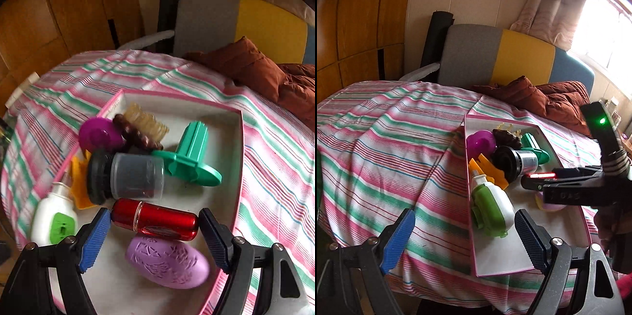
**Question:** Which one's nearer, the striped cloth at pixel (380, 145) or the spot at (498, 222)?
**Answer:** The spot at (498, 222)

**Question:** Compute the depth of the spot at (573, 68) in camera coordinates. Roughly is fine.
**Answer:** 742 mm

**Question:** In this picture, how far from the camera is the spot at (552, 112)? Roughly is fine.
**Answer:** 457 mm

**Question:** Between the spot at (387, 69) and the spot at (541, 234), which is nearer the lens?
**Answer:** The spot at (541, 234)

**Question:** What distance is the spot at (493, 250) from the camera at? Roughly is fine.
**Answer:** 162 mm

